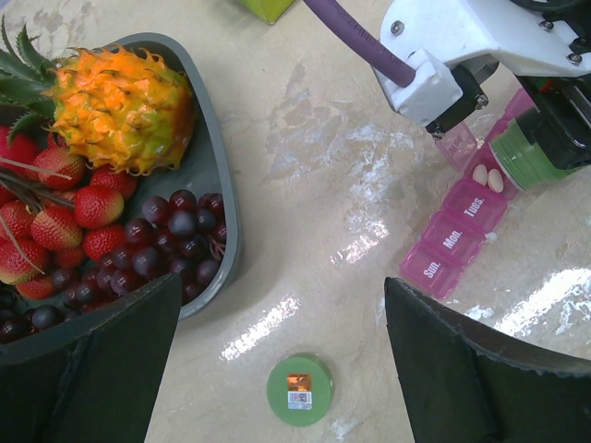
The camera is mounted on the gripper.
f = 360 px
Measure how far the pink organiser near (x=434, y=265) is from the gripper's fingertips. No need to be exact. Approximately 150 mm
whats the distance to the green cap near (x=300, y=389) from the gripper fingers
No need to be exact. Approximately 152 mm
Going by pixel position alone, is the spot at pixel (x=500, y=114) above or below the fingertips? Above
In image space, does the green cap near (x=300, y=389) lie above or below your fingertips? Below
